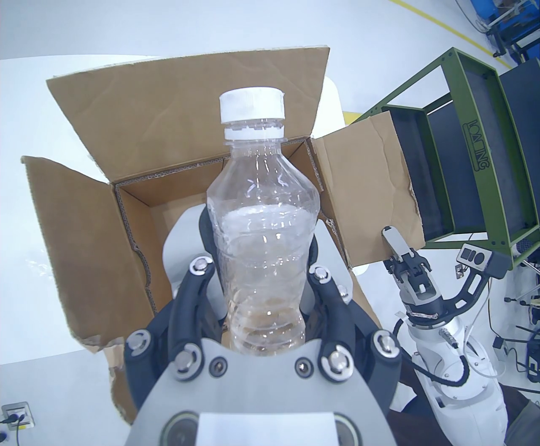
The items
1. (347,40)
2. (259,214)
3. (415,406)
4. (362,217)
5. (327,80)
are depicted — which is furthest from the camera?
(347,40)

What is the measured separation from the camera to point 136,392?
0.058 metres

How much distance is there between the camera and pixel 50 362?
1.168ft

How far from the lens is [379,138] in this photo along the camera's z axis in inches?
12.17

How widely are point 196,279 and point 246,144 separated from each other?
0.065 meters

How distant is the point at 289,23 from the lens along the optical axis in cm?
102.3

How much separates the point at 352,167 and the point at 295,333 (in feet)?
0.922

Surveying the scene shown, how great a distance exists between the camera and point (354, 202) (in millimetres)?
324

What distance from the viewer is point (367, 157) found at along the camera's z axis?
1.033 ft

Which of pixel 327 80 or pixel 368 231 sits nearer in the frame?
pixel 368 231

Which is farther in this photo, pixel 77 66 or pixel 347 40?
pixel 347 40

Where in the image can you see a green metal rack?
[464,140]

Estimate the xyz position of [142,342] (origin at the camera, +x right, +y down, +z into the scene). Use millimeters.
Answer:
(-43, 42, 70)

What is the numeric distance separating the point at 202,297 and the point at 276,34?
138.9cm

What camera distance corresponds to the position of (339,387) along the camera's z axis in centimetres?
5.5

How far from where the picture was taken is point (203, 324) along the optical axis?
7.7 cm

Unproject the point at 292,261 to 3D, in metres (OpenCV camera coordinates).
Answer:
(0.016, 0.019, 0.103)

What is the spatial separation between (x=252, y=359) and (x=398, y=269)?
1.048ft
